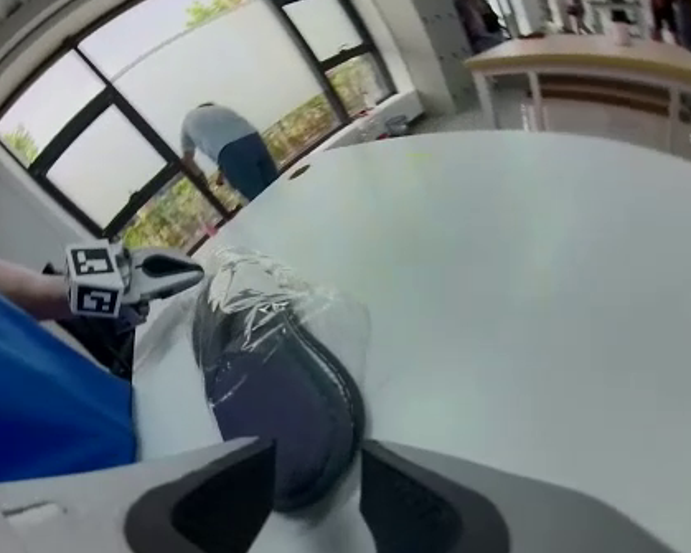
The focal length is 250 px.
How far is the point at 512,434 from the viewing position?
0.337 ft

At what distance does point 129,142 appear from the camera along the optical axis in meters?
1.53

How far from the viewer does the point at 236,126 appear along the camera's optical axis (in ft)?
4.91

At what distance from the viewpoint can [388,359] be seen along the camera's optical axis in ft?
0.55

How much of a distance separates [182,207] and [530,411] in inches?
100.63

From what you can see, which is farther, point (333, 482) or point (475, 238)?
point (475, 238)

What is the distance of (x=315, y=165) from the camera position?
552mm

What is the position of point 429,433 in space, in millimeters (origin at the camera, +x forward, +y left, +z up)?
(121, -50, -87)

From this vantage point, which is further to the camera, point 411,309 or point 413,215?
point 413,215

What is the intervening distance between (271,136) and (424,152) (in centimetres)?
241.9

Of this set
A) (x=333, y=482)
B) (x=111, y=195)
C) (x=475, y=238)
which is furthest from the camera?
(x=111, y=195)

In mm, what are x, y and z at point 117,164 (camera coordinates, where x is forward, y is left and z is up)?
(1519, 1824, 1025)

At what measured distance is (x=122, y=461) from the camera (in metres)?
0.17

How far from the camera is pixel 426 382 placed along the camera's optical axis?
0.14 m

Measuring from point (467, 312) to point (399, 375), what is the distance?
0.212 feet

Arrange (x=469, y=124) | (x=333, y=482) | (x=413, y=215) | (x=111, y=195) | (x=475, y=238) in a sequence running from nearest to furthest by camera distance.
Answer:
(x=333, y=482)
(x=475, y=238)
(x=413, y=215)
(x=111, y=195)
(x=469, y=124)

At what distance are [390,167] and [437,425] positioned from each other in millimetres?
353

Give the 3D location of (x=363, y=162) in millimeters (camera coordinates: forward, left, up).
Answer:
(434, -34, 202)

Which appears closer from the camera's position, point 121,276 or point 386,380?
point 386,380

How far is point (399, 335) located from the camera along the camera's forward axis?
0.582ft

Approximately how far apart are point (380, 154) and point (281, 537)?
50.9 cm

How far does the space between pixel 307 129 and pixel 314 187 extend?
2.48 metres

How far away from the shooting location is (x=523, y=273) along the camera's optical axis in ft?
0.55
